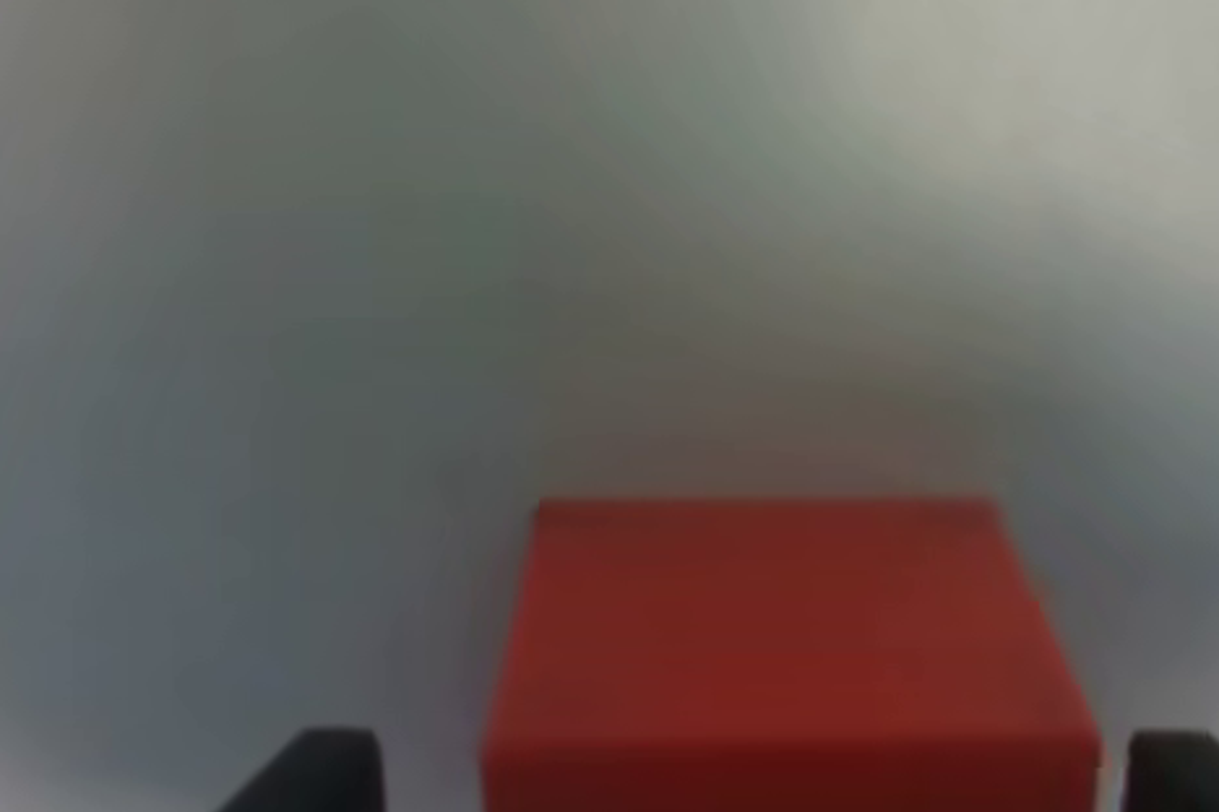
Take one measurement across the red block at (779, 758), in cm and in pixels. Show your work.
Actual span ≈ 4.0 cm
Edge pixels: (485, 758), (1100, 758)
Apparent span = 1100 - 485 = 615 px
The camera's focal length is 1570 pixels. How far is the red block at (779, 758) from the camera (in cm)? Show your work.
Depth = focal length · actual span / apparent span = 1570 · 4.0 / 615 = 10.2 cm
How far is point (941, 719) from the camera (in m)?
0.104
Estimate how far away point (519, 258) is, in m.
0.128
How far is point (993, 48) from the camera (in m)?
0.122
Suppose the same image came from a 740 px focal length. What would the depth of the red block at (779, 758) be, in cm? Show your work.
Depth = focal length · actual span / apparent span = 740 · 4.0 / 615 = 4.8 cm
